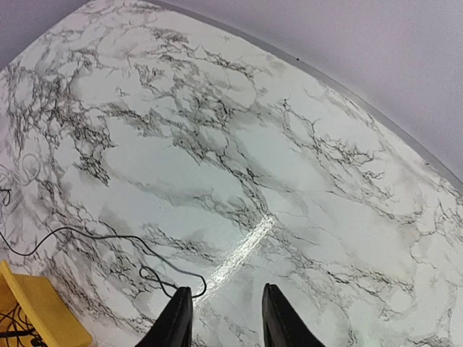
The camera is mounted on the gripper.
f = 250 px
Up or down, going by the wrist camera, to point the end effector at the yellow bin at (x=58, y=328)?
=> down
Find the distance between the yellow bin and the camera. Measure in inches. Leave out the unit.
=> 7
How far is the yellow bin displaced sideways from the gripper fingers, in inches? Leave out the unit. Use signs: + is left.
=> 7
